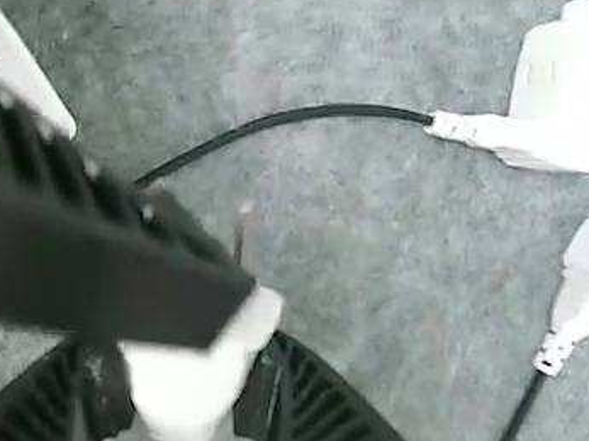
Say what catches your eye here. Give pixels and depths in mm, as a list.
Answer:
- white plug (182,414): 107 mm

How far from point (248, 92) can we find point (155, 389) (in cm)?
15.2

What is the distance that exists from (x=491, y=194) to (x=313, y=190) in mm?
71

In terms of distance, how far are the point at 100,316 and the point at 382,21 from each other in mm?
202

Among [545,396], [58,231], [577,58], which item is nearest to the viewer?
[58,231]

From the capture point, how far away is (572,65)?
257 millimetres

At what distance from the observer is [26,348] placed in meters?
0.226

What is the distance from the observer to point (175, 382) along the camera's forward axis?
105mm

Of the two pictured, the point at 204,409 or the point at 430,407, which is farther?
the point at 430,407

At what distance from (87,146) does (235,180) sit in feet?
0.158

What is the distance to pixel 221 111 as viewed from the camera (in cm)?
24.0

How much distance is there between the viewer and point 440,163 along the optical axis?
0.275m

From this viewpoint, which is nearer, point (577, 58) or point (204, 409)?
point (204, 409)

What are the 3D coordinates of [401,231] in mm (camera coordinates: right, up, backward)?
(37, -4, -272)

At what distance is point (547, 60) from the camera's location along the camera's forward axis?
0.266 m

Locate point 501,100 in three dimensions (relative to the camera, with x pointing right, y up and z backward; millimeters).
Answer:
(74, 43, -280)

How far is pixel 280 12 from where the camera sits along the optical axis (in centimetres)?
24.3

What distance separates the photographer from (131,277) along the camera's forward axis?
7.7cm
